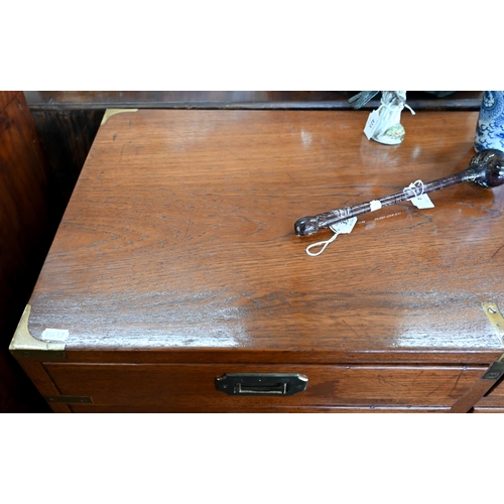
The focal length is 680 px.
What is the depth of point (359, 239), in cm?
77.4
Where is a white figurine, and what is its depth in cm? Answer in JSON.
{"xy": [384, 116], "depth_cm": 86.7}
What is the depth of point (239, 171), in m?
0.845
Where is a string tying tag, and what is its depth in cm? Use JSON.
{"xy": [337, 231], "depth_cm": 78.0}
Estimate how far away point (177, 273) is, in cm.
73.7
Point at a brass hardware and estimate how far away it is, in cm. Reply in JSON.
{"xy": [261, 383], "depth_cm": 72.8}
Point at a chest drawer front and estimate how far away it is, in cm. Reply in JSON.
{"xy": [211, 399], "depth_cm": 76.4}
